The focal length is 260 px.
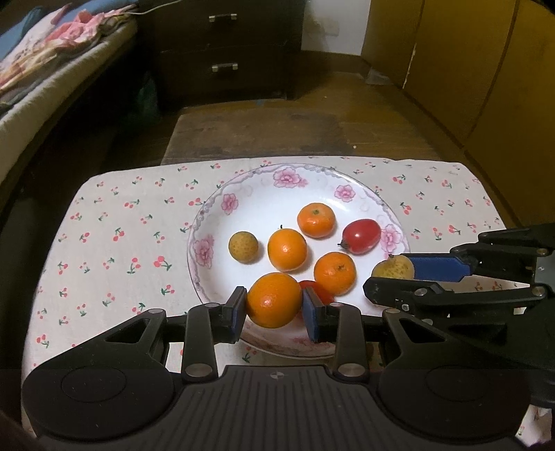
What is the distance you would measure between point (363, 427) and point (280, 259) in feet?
0.551

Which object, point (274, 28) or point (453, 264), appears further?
point (274, 28)

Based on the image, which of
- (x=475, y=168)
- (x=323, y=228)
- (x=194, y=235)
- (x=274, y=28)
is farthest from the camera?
(x=274, y=28)

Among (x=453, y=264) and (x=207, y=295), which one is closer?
(x=453, y=264)

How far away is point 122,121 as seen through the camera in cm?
56.3

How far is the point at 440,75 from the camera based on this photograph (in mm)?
664

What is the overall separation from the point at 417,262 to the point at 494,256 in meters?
0.057

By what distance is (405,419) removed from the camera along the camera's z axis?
1.54 inches

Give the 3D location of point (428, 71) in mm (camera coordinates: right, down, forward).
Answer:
(573, -617, 717)

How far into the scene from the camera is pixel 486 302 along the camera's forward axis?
83 mm

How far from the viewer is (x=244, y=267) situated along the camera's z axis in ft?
0.729

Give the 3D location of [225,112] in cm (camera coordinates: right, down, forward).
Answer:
(-8.9, -21.2, 41.2)

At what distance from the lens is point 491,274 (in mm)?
122

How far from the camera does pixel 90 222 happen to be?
0.813ft

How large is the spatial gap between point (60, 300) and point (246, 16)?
0.927 m

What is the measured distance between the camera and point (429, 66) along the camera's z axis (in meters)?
0.700

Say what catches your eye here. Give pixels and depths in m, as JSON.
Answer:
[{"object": "low wooden bench", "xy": [257, 134], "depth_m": 0.373}, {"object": "cherry-print cloth", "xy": [114, 236], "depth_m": 0.240}, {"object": "longan", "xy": [244, 245], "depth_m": 0.212}, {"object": "flowered white plate", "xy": [288, 180], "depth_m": 0.266}]

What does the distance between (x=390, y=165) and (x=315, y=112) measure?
0.616 ft
